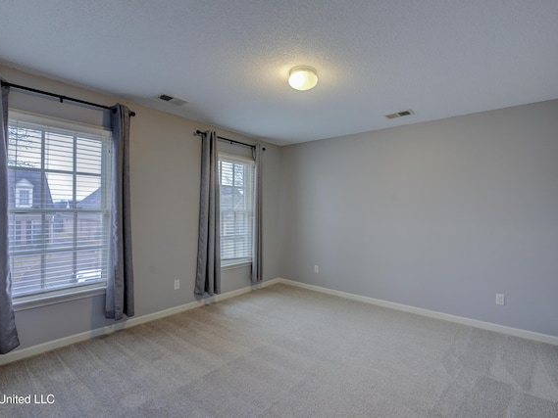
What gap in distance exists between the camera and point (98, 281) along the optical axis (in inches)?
125

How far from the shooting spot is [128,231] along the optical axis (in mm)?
3212

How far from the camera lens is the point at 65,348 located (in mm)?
2859

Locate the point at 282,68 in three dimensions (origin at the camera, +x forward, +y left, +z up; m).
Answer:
(2.51, -0.03, 1.18)

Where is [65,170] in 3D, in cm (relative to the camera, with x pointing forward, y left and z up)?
(293, 206, 37)

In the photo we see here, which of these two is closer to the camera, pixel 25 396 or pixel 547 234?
pixel 25 396

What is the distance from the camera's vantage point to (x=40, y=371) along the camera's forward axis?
8.16 ft

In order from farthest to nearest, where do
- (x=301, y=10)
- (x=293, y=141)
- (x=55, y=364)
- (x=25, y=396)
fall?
(x=293, y=141), (x=55, y=364), (x=25, y=396), (x=301, y=10)

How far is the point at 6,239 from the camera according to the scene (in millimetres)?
2471

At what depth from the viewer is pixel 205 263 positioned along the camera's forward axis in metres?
4.07

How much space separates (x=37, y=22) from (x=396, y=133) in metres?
3.81

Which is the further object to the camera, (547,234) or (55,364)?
(547,234)

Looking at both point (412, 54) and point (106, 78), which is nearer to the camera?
point (412, 54)

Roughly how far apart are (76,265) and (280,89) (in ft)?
8.78

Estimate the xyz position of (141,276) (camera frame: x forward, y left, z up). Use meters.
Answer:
(3.52, 1.59, -0.79)

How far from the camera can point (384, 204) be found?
4.21 metres

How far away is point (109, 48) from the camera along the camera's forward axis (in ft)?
7.52

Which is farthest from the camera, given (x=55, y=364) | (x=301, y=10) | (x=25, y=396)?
(x=55, y=364)

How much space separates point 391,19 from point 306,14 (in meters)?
0.54

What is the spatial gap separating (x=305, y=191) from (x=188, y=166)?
2.00 metres

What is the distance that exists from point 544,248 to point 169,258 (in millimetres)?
4190

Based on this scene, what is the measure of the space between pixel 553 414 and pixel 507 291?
5.04ft

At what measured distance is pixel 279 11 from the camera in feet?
6.01
